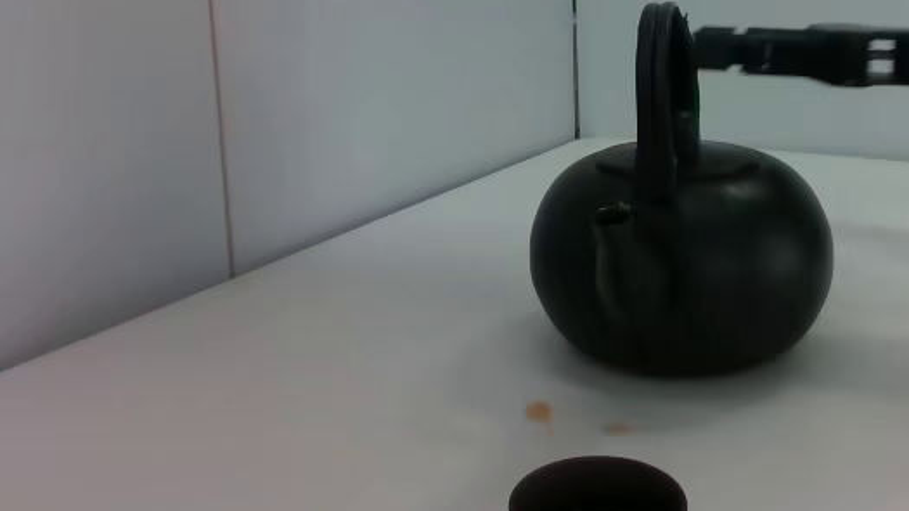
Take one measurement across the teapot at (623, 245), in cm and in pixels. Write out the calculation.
Real span ≈ 11.4 cm
Opposite edges: (543, 305), (754, 150)
Span in pixels = √((754 − 543)² + (305 − 150)²) = 262 px
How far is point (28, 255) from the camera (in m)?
0.512
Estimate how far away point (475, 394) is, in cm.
44.7
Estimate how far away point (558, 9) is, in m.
0.917
